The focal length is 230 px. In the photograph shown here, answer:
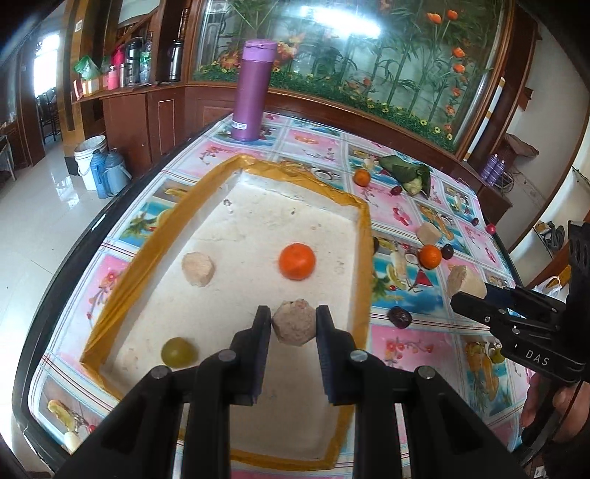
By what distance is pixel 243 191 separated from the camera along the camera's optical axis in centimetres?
29.0

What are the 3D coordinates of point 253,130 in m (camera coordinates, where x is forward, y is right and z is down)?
(0.403, -0.076, -0.249)

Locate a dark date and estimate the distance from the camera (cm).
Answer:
(399, 317), 20.6 cm

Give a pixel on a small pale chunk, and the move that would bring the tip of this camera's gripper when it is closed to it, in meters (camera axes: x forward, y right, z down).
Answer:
(295, 320), offset (-0.018, 0.002, -0.001)

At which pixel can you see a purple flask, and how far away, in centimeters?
(254, 91), 34.1 centimeters

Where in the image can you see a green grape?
[177, 352]

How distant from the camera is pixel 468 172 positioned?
3.531ft

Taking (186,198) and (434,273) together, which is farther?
(434,273)

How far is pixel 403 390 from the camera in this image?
0.063 m

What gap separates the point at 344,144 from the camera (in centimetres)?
49.0

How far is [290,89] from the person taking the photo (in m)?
1.019

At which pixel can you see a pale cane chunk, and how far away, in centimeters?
(198, 269), 18.9 centimeters

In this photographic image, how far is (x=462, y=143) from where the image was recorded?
102.7cm

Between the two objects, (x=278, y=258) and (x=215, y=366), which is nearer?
(x=215, y=366)

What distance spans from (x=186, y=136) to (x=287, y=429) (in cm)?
156.4

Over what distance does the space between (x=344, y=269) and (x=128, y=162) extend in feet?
5.327

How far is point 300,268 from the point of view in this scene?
0.208m

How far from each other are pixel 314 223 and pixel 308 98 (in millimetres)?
1077

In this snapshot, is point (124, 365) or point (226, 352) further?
point (124, 365)

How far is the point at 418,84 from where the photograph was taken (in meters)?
0.900

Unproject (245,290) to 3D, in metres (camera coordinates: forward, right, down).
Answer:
(0.204, -0.042, 0.034)

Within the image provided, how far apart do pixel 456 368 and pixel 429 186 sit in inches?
14.89
